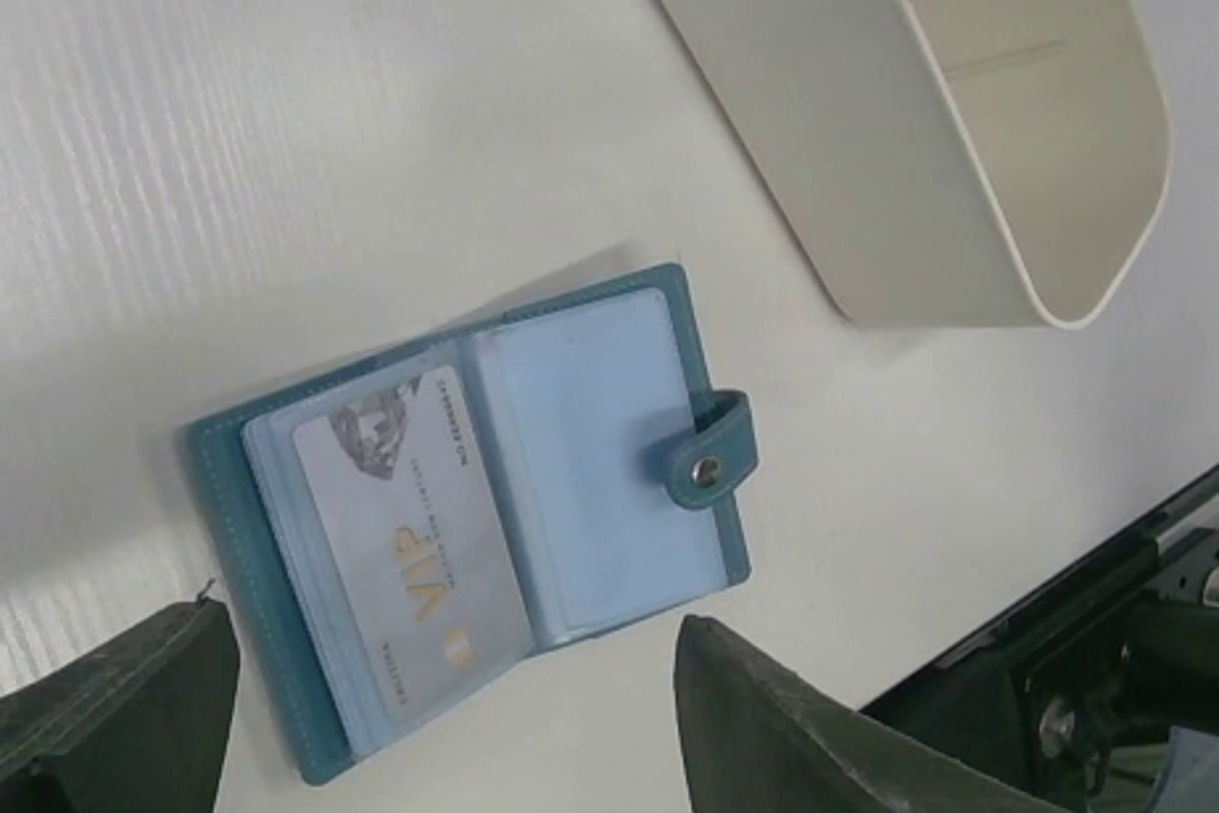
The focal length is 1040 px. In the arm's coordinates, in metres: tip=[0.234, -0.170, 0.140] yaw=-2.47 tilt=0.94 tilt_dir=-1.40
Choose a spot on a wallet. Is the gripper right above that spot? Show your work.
Wallet: at (500, 489)
Spot straight below the gripper: (186, 530)
Offset right in the image ≈ 0.089 m
Offset up in the image ≈ 0.007 m
Image right, in the arm's axes = (cos(yaw), sin(yaw)) = (cos(-2.47), sin(-2.47)) = (-0.783, -0.622)
Image up, in the arm's axes = (-sin(yaw), cos(yaw)) = (0.622, -0.783)
Move = offset right × image right + offset up × image up = 0.089 × (-0.783, -0.622) + 0.007 × (0.622, -0.783) = (-0.065, -0.061) m
Goal = tip + move = (0.234, -0.170) + (-0.065, -0.061) = (0.169, -0.231) m
Distance to move = √((-0.065)² + (-0.061)²) = 0.089 m
Lined up (within 0.02 m)? 0.089 ≥ 0.02, so no
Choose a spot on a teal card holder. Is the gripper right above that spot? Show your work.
Teal card holder: at (539, 373)
Spot straight below the gripper: (186, 530)
Offset right in the image ≈ 0.098 m
Offset up in the image ≈ 0.041 m
Image right, in the arm's axes = (cos(yaw), sin(yaw)) = (cos(-2.47), sin(-2.47)) = (-0.783, -0.622)
Image up, in the arm's axes = (-sin(yaw), cos(yaw)) = (0.622, -0.783)
Move = offset right × image right + offset up × image up = 0.098 × (-0.783, -0.622) + 0.041 × (0.622, -0.783) = (-0.051, -0.093) m
Goal = tip + move = (0.234, -0.170) + (-0.051, -0.093) = (0.183, -0.263) m
Distance to move = √((-0.051)² + (-0.093)²) = 0.106 m
Lined up (within 0.02 m)? 0.106 ≥ 0.02, so no
